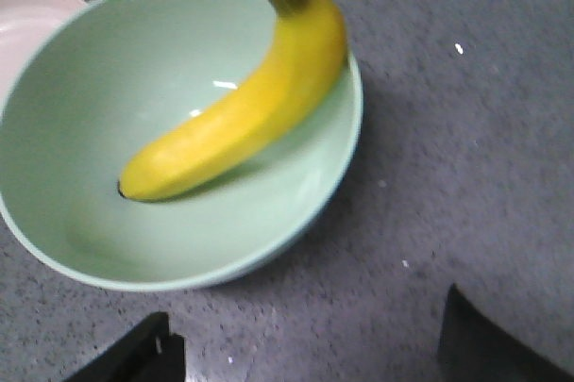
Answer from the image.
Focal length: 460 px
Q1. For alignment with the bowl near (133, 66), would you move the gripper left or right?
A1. left

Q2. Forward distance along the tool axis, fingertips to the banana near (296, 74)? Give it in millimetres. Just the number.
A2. 157

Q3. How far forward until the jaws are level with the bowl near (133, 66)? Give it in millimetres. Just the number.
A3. 226

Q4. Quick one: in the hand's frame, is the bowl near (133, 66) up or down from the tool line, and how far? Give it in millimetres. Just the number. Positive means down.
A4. -55

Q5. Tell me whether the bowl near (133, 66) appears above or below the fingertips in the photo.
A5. Above

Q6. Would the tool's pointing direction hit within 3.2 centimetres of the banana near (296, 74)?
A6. No

